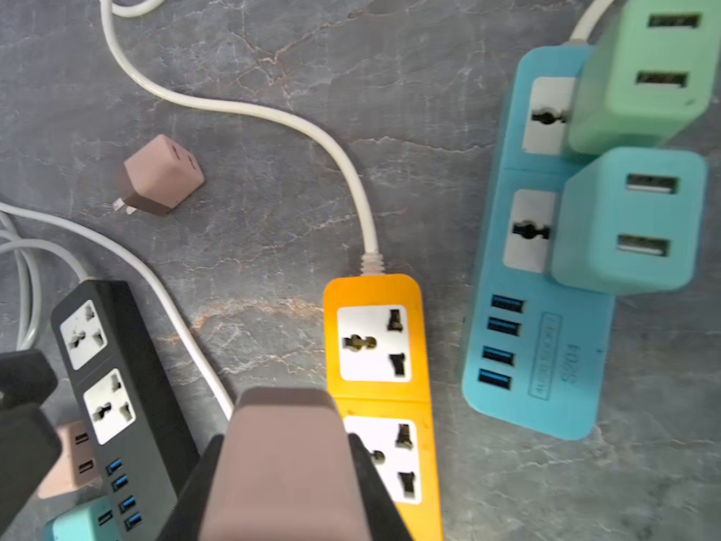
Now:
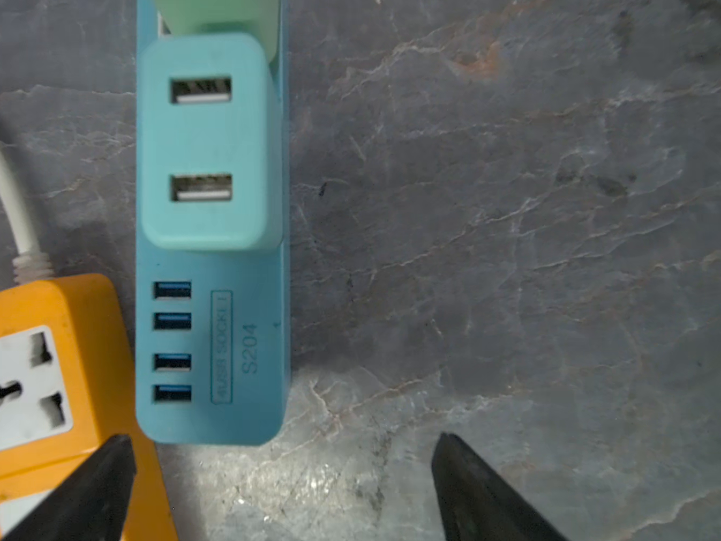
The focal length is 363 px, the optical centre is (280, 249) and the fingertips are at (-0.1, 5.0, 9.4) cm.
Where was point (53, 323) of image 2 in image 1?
[408, 305]
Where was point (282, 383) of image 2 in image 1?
[596, 398]
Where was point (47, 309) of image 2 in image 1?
[405, 294]
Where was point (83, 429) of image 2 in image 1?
[418, 384]
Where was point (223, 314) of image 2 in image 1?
[550, 331]
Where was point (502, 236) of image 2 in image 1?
out of view
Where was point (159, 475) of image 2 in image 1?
[434, 441]
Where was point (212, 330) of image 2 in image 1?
[538, 341]
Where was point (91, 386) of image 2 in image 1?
[427, 356]
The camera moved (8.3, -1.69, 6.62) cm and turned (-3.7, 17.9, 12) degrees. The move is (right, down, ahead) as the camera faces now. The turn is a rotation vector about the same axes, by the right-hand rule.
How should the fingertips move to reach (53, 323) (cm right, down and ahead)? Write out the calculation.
In image 1: (408, 305)
Lens distortion: small
Corrected for the turn = (408, 305) rotated by (3.7, -17.9, -12) degrees = (296, 264)
Parallax in x = 296 - 53 = 243 px
Pixels from centre = 296 - 280 = 16 px
Depth = (focal length * move right - pixels from centre * move ahead) / parallax = (363 * 8.3 - 16 * 6.62) / 243 = (3012.9 - 105.92) / 243 = 2906.98 / 243 = 12.0 cm
Right of the camera = (x - centre x) * depth / focal length = (53 - 280) * 12.0 / 363 = -7.5 cm
Down from the camera = (y - centre y) * depth / focal length = (323 - 249) * 12.0 / 363 = 2.4 cm
Offset = (right, down, depth) - fingertips = (-7.5, 2.4, 12.0) - (-0.1, 5.0, 9.4) = (-7.4, -2.6, 2.6) cm
Between the fingers? no
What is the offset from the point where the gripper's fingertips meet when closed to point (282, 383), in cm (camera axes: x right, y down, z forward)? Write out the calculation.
In image 1: (596, 398)
Lens distortion: small
Corrected for the turn = (596, 398) rotated by (3.7, -17.9, -12) degrees = (448, 302)
Parallax in x = 448 - 282 = 166 px
Pixels from centre = 448 - 280 = 168 px
Depth = (focal length * move right - pixels from centre * move ahead) / parallax = (363 * 8.3 - 168 * 6.62) / 166 = (3012.9 - 1112.16) / 166 = 1900.74 / 166 = 11.5 cm
Right of the camera ~ 0.1 cm
Down from the camera ~ 3.9 cm
Offset = (right, down, depth) - fingertips = (0.1, 3.9, 11.5) - (-0.1, 5.0, 9.4) = (0.2, -1.1, 2.1) cm
Between the fingers? no
